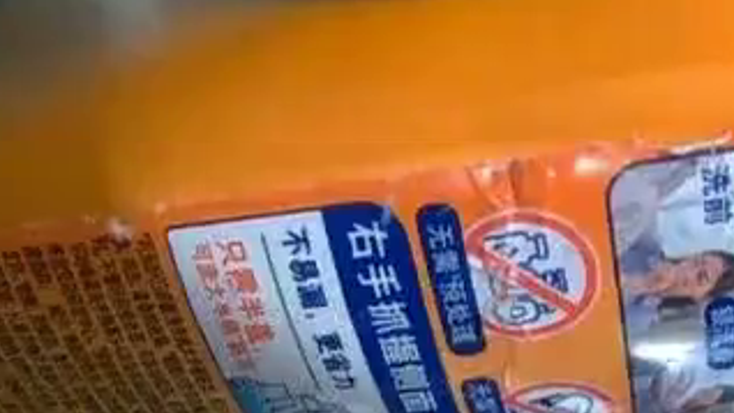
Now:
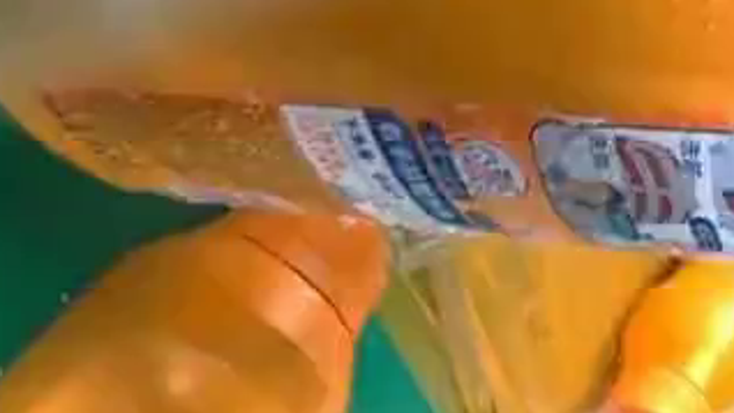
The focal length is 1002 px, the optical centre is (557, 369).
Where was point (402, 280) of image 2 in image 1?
hidden
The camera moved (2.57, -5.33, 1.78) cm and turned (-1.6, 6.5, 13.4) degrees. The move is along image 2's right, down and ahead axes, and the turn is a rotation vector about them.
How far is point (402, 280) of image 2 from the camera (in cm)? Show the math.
Match in image 1: hidden, so can't triangulate
Depth ≈ 38.7 cm
